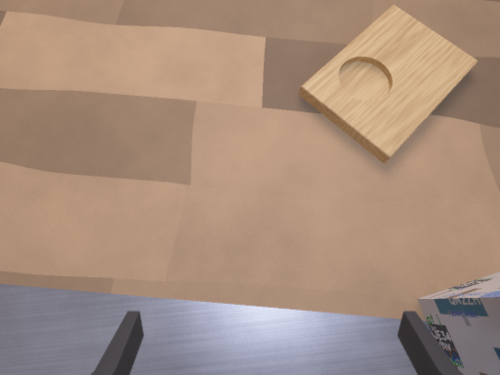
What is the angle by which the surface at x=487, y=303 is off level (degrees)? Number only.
90
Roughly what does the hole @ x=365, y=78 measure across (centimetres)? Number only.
3.4
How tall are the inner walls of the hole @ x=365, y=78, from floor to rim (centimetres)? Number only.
0.5
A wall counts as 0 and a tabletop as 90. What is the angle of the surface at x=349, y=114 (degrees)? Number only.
90
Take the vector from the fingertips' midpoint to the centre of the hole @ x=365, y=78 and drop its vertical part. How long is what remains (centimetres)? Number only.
15.6
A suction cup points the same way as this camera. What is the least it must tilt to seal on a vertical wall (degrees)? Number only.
70
